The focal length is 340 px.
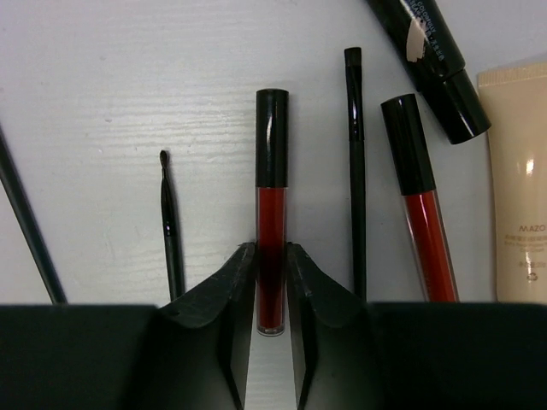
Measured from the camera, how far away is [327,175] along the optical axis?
14.3 centimetres

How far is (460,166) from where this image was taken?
5.48 inches

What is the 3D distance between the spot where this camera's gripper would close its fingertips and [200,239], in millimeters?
32

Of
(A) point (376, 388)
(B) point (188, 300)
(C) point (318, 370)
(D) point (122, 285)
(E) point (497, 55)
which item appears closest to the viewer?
(A) point (376, 388)

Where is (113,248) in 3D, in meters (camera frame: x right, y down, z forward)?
(-0.072, 0.021, 0.154)

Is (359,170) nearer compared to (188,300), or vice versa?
(188,300)

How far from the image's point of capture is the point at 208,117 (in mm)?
142

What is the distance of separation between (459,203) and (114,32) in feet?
0.53

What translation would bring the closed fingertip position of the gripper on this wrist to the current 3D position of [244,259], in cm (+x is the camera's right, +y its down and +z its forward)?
(-0.9, -0.1, -2.9)

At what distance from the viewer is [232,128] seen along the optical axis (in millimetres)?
142

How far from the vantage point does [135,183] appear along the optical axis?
14.8 centimetres

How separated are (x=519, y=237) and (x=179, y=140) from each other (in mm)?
144

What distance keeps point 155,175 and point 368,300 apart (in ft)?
0.36

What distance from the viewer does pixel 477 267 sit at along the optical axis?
0.15 metres

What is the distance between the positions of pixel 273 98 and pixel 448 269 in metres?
0.10

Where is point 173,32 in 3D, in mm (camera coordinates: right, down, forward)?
(-40, -70, 137)

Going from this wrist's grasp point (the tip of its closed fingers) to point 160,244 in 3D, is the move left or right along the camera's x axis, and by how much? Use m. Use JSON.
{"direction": "left", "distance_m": 0.050}

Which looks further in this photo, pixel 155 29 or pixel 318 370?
pixel 155 29

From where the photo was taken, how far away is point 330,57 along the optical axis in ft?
0.44

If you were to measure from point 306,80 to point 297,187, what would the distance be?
44mm

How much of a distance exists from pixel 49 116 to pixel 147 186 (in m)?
0.05

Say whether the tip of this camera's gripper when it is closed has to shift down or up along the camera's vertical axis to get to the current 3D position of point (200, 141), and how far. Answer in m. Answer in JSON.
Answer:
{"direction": "up", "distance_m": 0.047}

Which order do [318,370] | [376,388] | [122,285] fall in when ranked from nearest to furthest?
[376,388], [318,370], [122,285]

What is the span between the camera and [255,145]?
0.445ft

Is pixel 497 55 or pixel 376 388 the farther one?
pixel 497 55

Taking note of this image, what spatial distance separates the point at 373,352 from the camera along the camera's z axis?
0.03m

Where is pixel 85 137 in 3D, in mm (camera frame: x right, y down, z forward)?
(-81, -29, 146)
